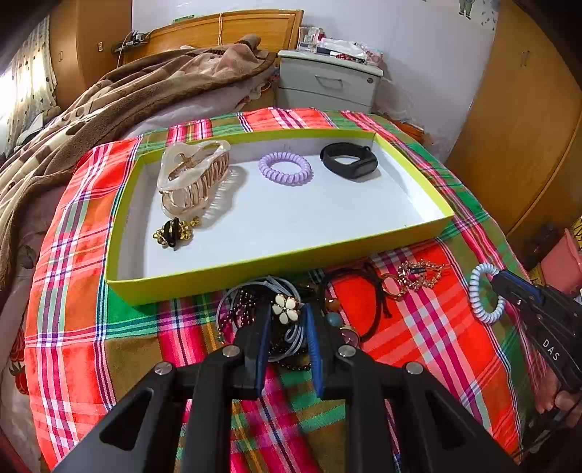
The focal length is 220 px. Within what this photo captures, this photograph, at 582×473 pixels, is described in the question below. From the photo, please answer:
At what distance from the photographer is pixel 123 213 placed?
138mm

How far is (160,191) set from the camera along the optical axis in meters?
0.140

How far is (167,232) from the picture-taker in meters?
0.146

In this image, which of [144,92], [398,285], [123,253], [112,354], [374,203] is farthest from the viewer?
[144,92]

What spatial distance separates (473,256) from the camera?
0.596ft

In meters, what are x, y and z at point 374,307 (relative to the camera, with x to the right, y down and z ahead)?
(0.059, 0.040, 0.142)

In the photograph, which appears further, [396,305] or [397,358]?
[396,305]

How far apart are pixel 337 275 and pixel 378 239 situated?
0.038 m

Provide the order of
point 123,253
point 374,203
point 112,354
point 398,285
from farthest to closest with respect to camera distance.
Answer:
point 374,203 → point 398,285 → point 123,253 → point 112,354

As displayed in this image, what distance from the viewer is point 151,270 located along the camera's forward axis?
0.461ft

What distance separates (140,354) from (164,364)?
0.063 metres

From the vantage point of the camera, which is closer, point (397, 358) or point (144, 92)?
point (397, 358)

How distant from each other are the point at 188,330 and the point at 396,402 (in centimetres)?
11.7

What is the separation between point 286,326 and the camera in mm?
125

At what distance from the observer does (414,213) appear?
20.3cm

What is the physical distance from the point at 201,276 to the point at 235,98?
2.167ft

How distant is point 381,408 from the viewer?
49 millimetres

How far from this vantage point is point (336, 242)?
129 mm

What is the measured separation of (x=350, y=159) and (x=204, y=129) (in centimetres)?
20.1

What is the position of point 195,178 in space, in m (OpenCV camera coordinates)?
(-0.068, -0.053, 0.149)

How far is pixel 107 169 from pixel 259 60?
0.763m

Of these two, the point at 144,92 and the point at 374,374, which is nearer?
the point at 374,374

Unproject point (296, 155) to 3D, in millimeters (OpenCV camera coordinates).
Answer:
(9, -100, 224)
